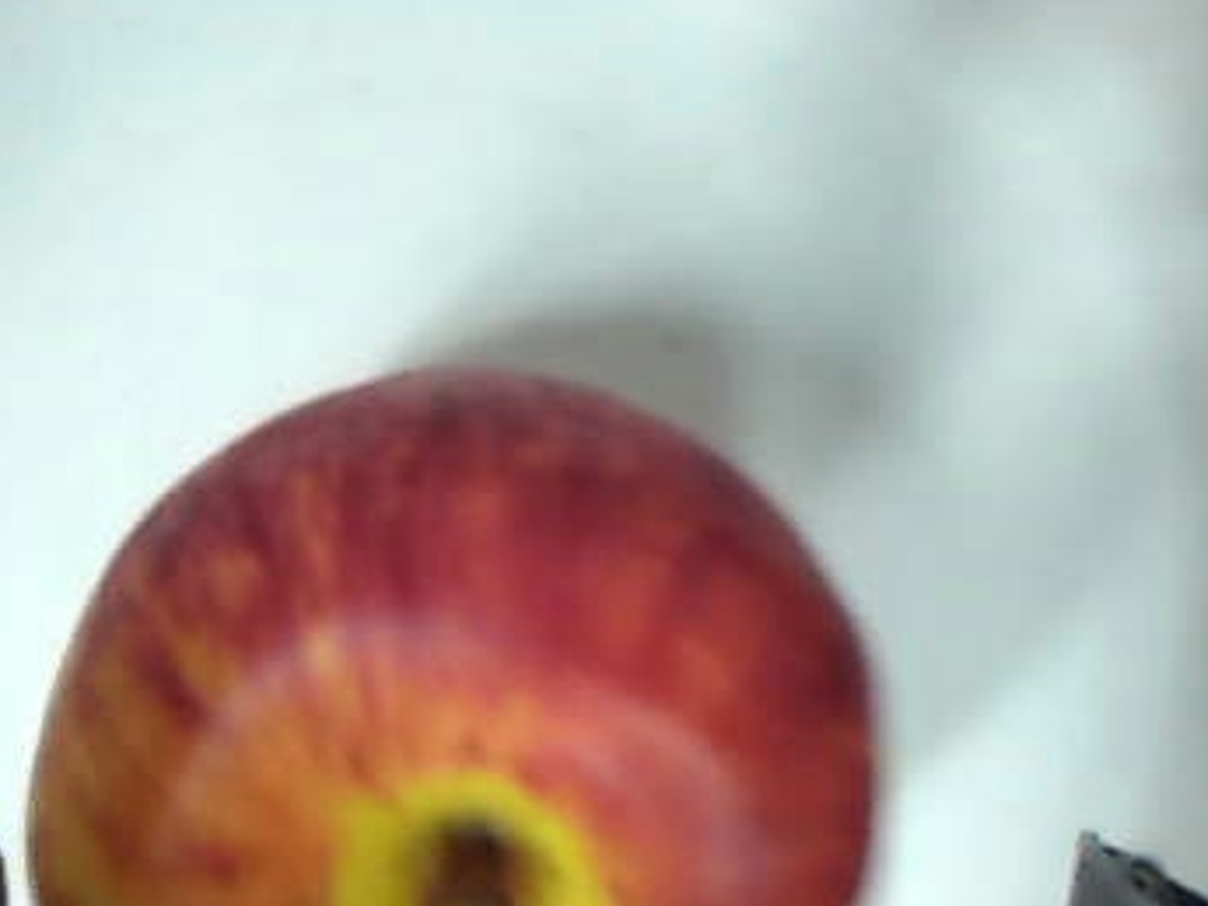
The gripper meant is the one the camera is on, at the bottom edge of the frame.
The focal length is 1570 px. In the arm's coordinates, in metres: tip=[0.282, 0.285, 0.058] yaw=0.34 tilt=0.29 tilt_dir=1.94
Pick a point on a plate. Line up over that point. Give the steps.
Plate: at (474, 54)
Spot straight below the gripper: (569, 876)
Gap right in the picture ≈ -0.012 m
Gap up in the picture ≈ 0.078 m
Picture right, in the arm's axes = (cos(yaw), sin(yaw)) = (cos(0.34), sin(0.34)) = (0.943, 0.333)
Picture up, in the arm's axes = (-sin(yaw), cos(yaw)) = (-0.333, 0.943)
Move = gap right · picture right + gap up · picture up = -0.012 · (0.943, 0.333) + 0.078 · (-0.333, 0.943) = (-0.037, 0.070) m
New position = tip + move = (0.282, 0.285) + (-0.037, 0.070) = (0.245, 0.355) m
Length of the move = √((-0.037)² + 0.070²) = 0.079 m
Lined up before the move (within 0.02 m)? 0.079 ≥ 0.02, so no
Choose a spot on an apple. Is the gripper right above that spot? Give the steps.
Apple: at (460, 774)
Spot straight below the gripper: (569, 876)
Gap right in the picture ≈ -0.008 m
Gap up in the picture ≈ 0.012 m
Picture right, in the arm's axes = (cos(yaw), sin(yaw)) = (cos(0.34), sin(0.34)) = (0.943, 0.333)
Picture up, in the arm's axes = (-sin(yaw), cos(yaw)) = (-0.333, 0.943)
Move = gap right · picture right + gap up · picture up = -0.008 · (0.943, 0.333) + 0.012 · (-0.333, 0.943) = (-0.012, 0.009) m
New position = tip + move = (0.282, 0.285) + (-0.012, 0.009) = (0.270, 0.294) m
Length of the move = √((-0.012)² + 0.009²) = 0.015 m
Lined up (within 0.02 m)? 0.015 < 0.02, so yes
